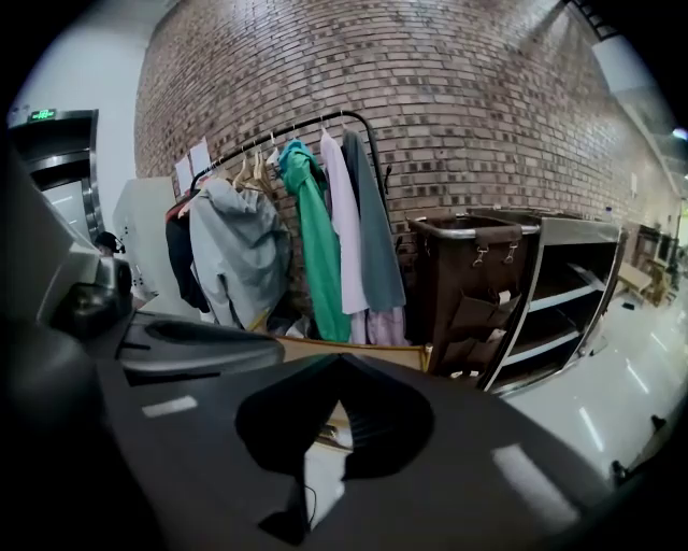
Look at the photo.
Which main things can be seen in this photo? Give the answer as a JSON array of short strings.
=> ["clothes rack", "hanging clothes", "hangers", "brown bag with pockets on a frame", "metal-edged shelf unit", "brick wall", "papers on the wall", "green lit sign", "shiny floor", "dark gripper"]
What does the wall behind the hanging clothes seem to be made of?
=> It seems to be made of brick.
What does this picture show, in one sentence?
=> A wide-angle view over a dark gripper shows clothes hanging on a black rack against a brick wall, with a brown pocketed bag on a frame and a shelf unit to the right.
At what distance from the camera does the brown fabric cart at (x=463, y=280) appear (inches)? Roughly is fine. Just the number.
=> 16
